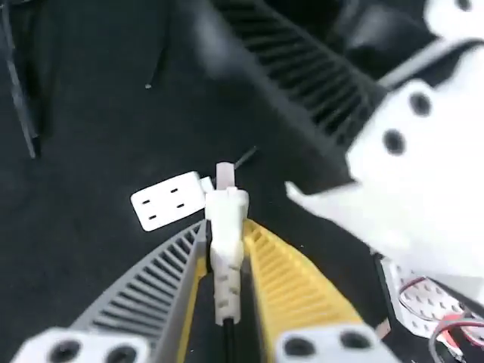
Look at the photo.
Pulled directly away from the camera, would the white socket block near column 166, row 200 lead the way ahead of the white plug near column 227, row 215?
Yes

Would a camera move just long enough to touch the white plug near column 227, row 215 be too short to touch the white socket block near column 166, row 200?
Yes

